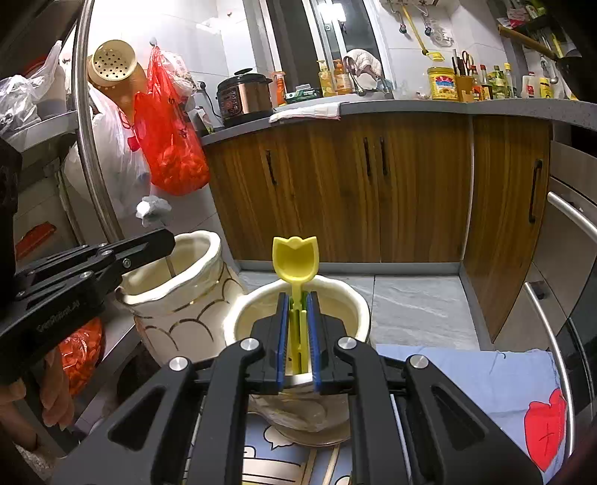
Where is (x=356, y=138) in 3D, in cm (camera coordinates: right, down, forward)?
(23.1, -40.0, 78.2)

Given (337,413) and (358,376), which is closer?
(358,376)

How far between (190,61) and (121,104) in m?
0.541

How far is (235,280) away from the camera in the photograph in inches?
5.96

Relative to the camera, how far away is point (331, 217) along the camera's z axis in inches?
38.78

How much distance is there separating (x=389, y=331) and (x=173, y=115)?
1.176 meters

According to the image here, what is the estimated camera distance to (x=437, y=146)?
68.8 cm

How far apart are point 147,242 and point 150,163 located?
0.711 metres

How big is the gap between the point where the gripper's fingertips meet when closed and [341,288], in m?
0.029

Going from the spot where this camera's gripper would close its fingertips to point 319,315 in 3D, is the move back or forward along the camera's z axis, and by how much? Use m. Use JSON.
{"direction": "back", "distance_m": 0.033}

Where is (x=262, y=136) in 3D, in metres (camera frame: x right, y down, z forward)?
(-0.141, -0.457, 0.886)

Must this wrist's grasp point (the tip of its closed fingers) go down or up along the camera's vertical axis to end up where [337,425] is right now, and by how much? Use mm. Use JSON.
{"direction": "down", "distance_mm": 92}

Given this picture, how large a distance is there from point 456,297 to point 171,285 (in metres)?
1.090

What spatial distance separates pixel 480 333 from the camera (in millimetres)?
590

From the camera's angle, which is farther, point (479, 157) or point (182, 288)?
point (479, 157)

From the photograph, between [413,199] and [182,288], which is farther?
[413,199]

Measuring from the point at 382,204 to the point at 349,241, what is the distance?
0.236 metres

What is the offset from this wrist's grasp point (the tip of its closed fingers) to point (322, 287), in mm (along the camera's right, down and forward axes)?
(16, -9, 14)

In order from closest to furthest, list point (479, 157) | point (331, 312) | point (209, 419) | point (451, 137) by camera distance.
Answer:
point (209, 419) → point (331, 312) → point (479, 157) → point (451, 137)

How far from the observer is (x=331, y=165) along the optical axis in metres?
0.868

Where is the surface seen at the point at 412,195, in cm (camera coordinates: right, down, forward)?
(46.6, -19.7, 81.9)

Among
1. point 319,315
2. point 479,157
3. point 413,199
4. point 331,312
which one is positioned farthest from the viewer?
point 413,199

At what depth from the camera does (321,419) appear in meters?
0.098

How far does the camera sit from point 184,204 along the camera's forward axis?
0.950 m

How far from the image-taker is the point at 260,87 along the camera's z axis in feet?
3.100

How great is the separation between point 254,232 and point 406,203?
739mm

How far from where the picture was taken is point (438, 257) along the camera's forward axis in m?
0.911
